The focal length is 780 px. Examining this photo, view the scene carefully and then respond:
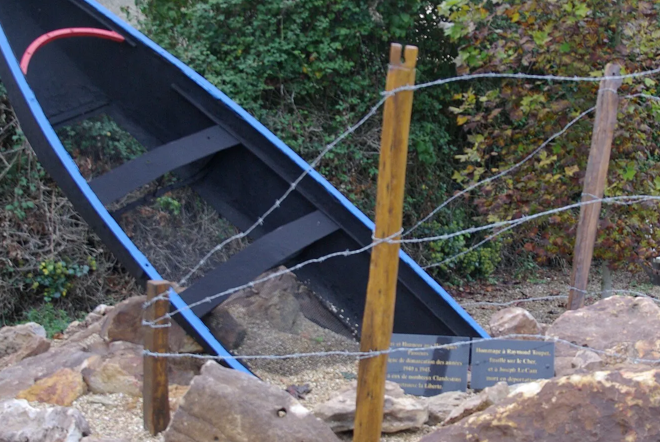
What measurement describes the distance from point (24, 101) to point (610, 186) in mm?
3627

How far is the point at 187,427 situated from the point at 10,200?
4.06 m

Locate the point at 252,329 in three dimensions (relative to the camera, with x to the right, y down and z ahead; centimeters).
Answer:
(-50, 70, 512)

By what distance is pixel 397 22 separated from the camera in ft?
22.0

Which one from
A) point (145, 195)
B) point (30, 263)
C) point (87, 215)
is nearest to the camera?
point (87, 215)

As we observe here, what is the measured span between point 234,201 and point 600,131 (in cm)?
236

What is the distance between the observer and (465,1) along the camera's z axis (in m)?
5.35

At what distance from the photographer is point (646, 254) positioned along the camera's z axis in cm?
546

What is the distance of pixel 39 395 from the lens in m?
3.80

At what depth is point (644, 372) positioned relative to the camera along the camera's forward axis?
9.22ft

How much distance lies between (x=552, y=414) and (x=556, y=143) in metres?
2.92

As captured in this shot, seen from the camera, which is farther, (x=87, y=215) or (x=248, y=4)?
(x=248, y=4)

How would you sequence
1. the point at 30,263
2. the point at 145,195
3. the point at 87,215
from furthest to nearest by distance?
the point at 30,263, the point at 145,195, the point at 87,215

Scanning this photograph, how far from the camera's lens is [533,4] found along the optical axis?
16.6 feet

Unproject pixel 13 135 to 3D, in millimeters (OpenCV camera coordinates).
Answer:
(-2470, -669, 6380)

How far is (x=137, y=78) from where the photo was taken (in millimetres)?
5417

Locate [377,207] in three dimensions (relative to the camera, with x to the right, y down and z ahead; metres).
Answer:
(0.19, -0.05, 3.03)

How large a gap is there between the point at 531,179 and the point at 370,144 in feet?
6.66

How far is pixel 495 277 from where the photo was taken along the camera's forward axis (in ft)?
27.2

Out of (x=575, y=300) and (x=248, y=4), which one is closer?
(x=575, y=300)

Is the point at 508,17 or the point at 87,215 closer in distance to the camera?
the point at 87,215

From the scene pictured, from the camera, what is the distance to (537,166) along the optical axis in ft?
17.4

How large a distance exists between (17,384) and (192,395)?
1.45 m
